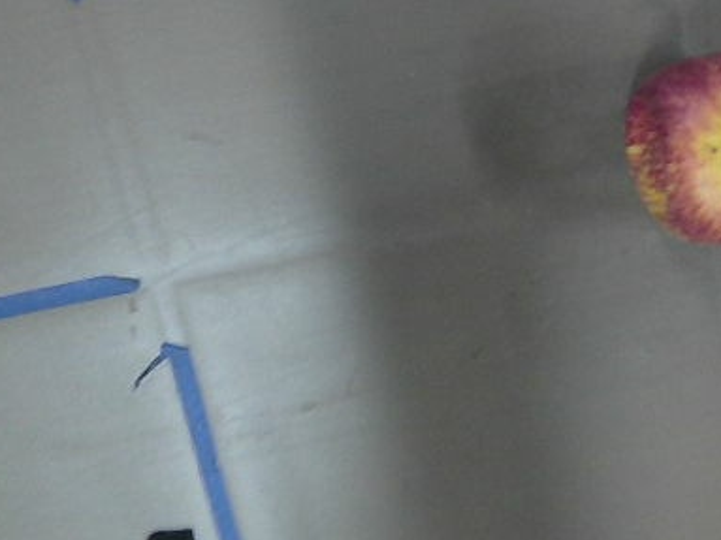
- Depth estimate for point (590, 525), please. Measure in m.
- Roughly 0.402 meters.
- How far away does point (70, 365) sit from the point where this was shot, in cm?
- Roughly 39.7 centimeters.
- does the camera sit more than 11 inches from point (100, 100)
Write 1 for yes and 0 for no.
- 1
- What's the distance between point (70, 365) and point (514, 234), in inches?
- Roughly 8.1 inches.
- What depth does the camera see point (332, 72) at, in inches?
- Roughly 14.2 inches.
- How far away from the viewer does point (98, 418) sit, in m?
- Roughly 0.402 meters.
